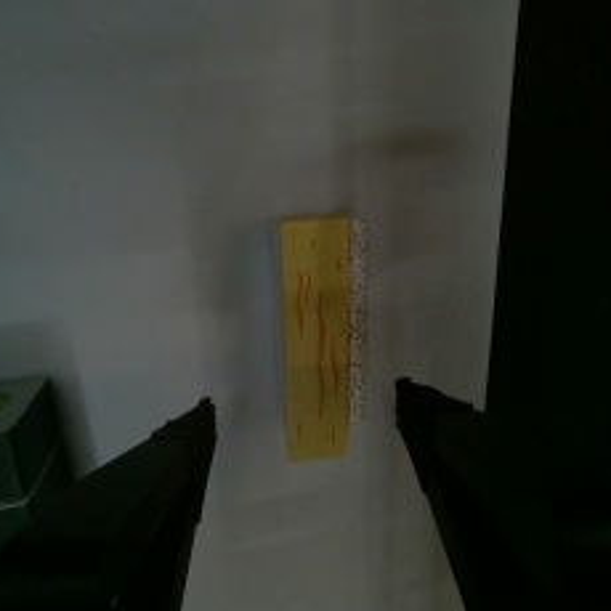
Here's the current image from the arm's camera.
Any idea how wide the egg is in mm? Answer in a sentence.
I'd estimate 26mm.

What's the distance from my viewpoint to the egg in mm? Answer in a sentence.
I'd say 164mm.

